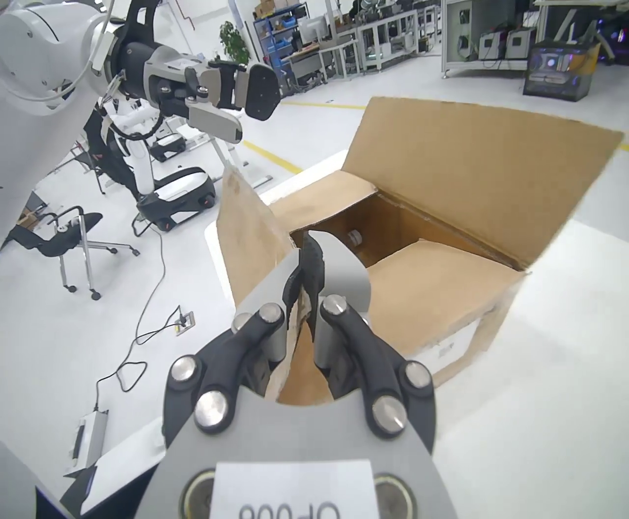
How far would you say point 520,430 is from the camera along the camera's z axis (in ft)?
0.744

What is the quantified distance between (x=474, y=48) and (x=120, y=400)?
445.7 centimetres

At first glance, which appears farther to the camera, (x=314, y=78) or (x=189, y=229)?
(x=314, y=78)

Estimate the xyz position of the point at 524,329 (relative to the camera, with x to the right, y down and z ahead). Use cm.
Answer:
(28.9, 10.4, 29.1)

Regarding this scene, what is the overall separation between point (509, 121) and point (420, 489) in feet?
0.972

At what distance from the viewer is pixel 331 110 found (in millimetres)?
3375

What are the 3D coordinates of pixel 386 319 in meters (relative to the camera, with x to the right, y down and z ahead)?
(0.070, 0.060, 0.204)

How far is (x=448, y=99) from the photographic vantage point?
2.410 m

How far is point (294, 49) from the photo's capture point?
4837 millimetres

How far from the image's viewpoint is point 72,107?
0.774ft

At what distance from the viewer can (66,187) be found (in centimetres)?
405.3

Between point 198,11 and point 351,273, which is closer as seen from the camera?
point 351,273

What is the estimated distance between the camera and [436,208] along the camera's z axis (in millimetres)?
265

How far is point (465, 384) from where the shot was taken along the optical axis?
275mm

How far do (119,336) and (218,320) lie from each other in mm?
655

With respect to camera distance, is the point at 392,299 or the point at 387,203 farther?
the point at 387,203

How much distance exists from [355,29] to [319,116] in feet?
7.239
